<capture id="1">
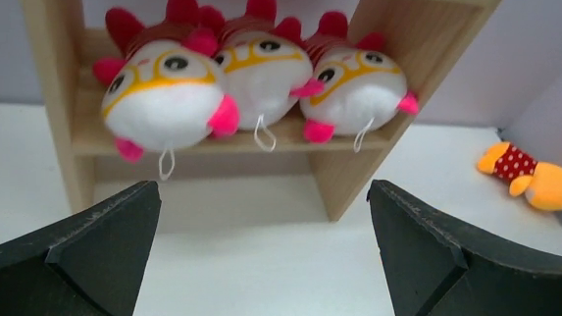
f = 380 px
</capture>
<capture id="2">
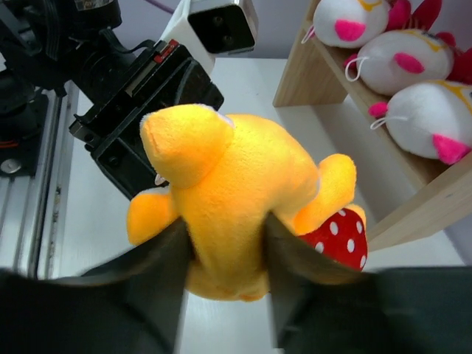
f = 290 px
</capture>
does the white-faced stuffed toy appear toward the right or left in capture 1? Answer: left
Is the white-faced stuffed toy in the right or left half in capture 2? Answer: right
